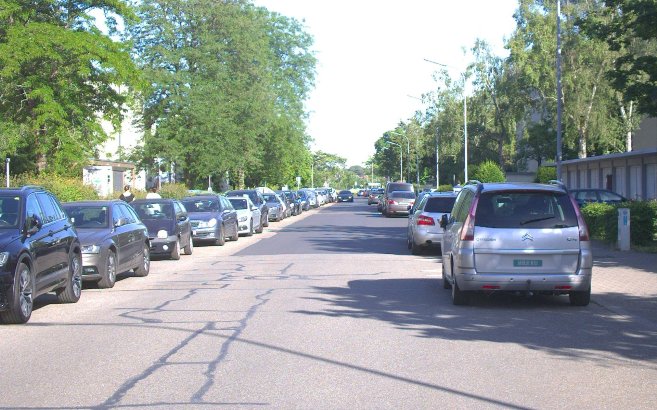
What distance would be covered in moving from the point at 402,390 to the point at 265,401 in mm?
1167

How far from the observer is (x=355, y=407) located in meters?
8.09

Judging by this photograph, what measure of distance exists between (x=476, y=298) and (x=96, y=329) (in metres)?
5.05

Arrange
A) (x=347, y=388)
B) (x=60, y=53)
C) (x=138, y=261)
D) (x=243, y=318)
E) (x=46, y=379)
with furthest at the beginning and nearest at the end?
1. (x=60, y=53)
2. (x=138, y=261)
3. (x=243, y=318)
4. (x=46, y=379)
5. (x=347, y=388)

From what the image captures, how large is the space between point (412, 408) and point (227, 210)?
27.1m

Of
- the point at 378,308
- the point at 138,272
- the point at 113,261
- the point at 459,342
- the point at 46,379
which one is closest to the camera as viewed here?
the point at 46,379

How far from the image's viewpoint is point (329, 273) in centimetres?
2130

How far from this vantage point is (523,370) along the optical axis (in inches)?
387

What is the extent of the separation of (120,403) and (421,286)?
10.7 metres

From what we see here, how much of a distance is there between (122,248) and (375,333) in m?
7.93

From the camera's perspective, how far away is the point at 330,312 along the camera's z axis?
1447cm

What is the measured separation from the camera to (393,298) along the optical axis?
16385mm

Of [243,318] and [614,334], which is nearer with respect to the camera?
[614,334]

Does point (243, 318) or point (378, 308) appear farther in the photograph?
point (378, 308)

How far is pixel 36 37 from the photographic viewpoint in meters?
41.8

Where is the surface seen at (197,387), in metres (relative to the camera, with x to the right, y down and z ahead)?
(-0.97, 1.40, 8.86)

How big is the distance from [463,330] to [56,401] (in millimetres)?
5464

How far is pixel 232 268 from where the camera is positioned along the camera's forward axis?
23117 mm

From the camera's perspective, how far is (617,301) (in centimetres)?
1557

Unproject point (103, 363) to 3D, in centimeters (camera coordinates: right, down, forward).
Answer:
(-194, 141, 1024)

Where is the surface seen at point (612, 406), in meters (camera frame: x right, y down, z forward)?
(2.02, 1.44, 8.28)

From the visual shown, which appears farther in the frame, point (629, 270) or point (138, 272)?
point (138, 272)

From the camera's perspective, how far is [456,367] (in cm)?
994
